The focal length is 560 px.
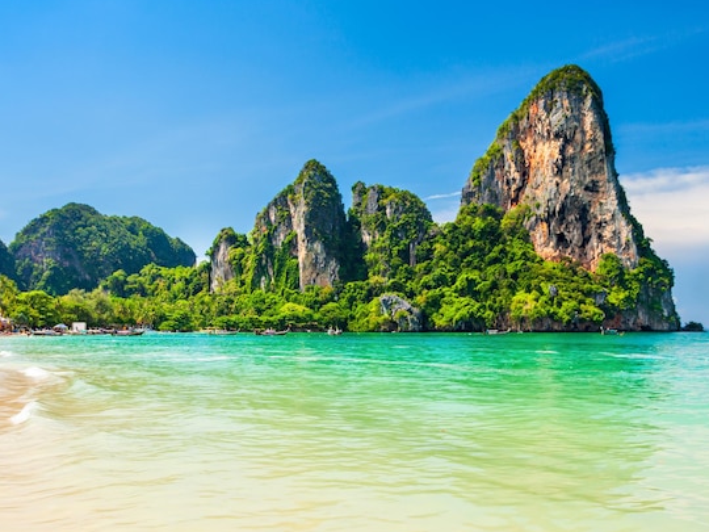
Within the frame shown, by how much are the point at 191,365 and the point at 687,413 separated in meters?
22.3

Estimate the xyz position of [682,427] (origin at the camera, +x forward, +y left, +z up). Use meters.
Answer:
(11.14, -6.56, -3.24)

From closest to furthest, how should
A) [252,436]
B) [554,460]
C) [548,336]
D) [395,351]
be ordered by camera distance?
[554,460]
[252,436]
[395,351]
[548,336]

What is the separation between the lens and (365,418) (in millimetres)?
11848

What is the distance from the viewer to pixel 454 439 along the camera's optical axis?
379 inches

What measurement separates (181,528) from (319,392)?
11.6 meters

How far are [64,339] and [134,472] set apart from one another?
7421 cm

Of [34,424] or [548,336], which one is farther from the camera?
[548,336]

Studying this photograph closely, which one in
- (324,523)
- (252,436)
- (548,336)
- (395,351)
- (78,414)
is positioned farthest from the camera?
(548,336)

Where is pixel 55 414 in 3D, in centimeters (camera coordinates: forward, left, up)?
(1184, 630, -314)

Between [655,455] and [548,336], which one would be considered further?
[548,336]

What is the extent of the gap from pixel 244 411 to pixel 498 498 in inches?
296

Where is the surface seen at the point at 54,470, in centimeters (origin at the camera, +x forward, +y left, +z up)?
(728, 390, -266)

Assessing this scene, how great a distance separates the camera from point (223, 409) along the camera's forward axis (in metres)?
12.9

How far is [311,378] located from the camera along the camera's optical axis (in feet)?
70.1

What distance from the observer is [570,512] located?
5.81 meters

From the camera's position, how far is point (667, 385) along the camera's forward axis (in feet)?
63.7

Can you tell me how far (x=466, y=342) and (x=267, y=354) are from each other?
27992mm

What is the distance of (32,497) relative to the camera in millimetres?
6111

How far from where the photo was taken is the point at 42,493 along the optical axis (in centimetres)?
627

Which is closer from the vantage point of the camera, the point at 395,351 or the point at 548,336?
the point at 395,351

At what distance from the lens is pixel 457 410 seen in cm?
1306

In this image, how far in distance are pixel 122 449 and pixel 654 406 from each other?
12.5 meters
